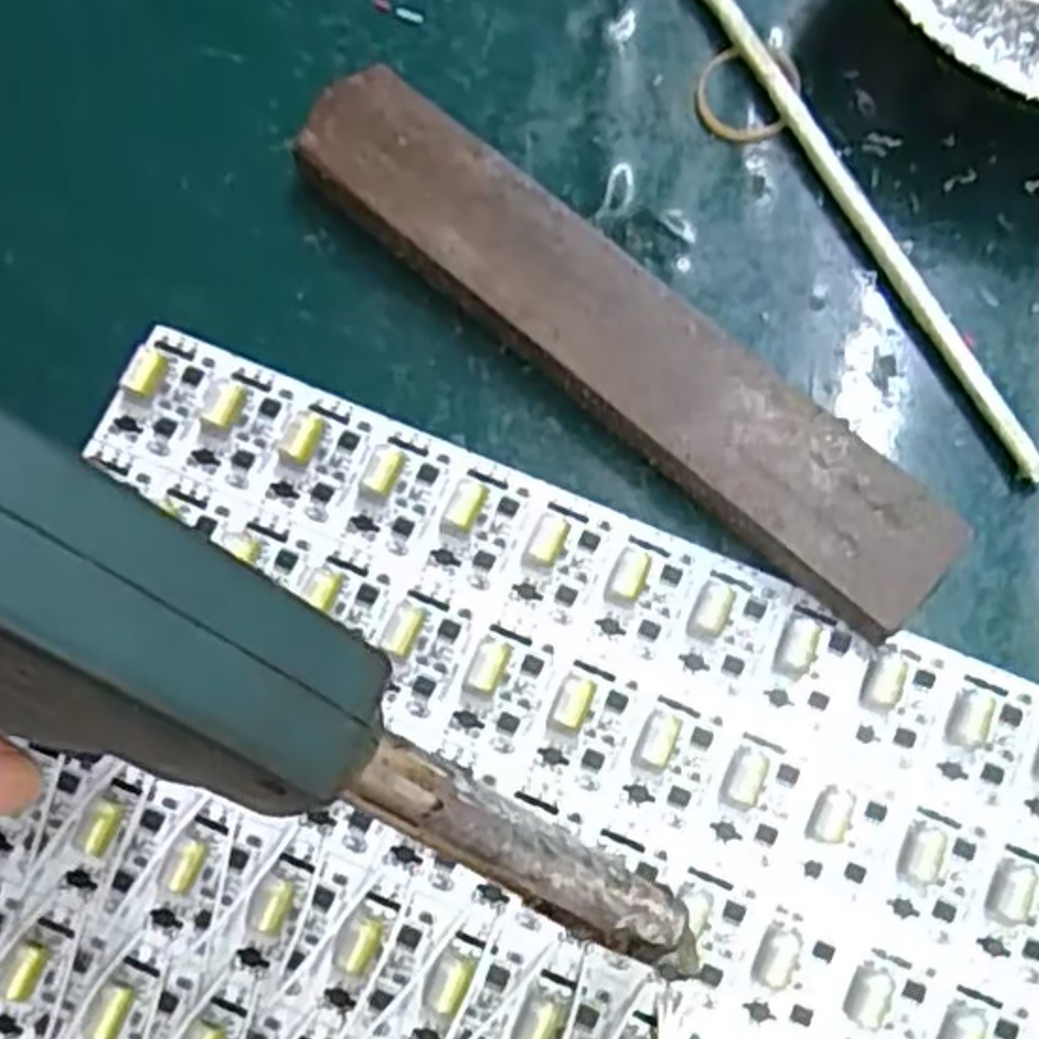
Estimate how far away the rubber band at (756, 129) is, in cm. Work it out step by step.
Edges: (694, 87), (797, 87)
Physical size: about 2.8 cm
Apparent size = 797 - 694 = 103 px
Focal length: about 1070 px
Depth = focal length * physical size / apparent size = 1070 * 2.8 / 103 = 29.1 cm
